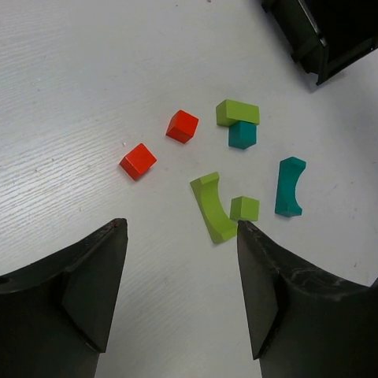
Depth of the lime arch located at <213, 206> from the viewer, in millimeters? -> 357
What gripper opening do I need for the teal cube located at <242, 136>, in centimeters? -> 3.4
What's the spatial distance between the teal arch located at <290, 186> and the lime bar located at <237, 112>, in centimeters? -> 12.3
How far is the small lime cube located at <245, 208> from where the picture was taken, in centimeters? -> 36.0
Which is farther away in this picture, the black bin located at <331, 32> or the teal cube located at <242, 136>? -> black bin
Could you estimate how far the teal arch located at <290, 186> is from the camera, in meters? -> 0.416
